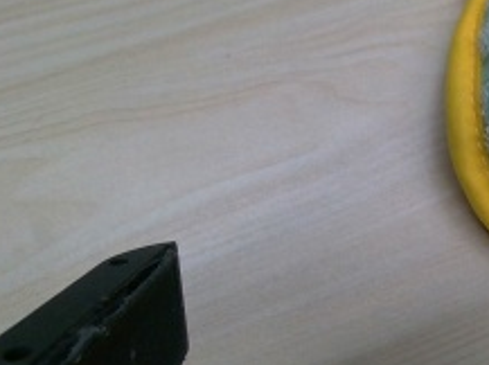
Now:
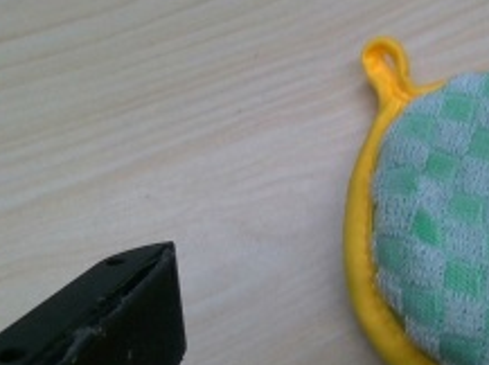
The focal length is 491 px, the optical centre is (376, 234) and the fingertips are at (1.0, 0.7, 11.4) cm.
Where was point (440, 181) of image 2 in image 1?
out of view
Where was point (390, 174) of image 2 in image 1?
out of view
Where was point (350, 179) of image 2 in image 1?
[453, 38]
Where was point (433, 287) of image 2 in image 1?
out of view
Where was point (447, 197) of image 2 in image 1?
out of view
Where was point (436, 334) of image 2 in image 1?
out of view
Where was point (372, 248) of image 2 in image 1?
[484, 101]
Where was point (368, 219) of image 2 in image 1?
[476, 75]
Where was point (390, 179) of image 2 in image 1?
out of view
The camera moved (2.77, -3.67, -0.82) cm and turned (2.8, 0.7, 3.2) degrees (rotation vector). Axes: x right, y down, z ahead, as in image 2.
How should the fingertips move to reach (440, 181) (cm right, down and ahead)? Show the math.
In image 1: out of view, so can't triangulate
Depth by eye ≈ 14.9 cm
Right of the camera = (x - centre x) × depth / focal length = (440 - 376) × 14.9 / 491 = 1.9 cm
Down from the camera = (y - centre y) × depth / focal length = (181 - 234) × 14.9 / 491 = -1.6 cm
From the fingertips = (right, down, depth) - fingertips = (1.9, -1.6, 14.9) - (1.0, 0.7, 11.4) = (0.9, -2.3, 3.5) cm
Is that point where the fingertips would close? no
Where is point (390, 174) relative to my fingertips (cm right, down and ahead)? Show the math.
In image 1: out of view, so can't triangulate
Depth by eye ≈ 14.9 cm
Right of the camera = (x - centre x) × depth / focal length = (390 - 376) × 14.9 / 491 = 0.4 cm
Down from the camera = (y - centre y) × depth / focal length = (174 - 234) × 14.9 / 491 = -1.8 cm
From the fingertips = (right, down, depth) - fingertips = (0.4, -1.8, 14.9) - (1.0, 0.7, 11.4) = (-0.6, -2.5, 3.5) cm
Is that point where the fingertips would close? no
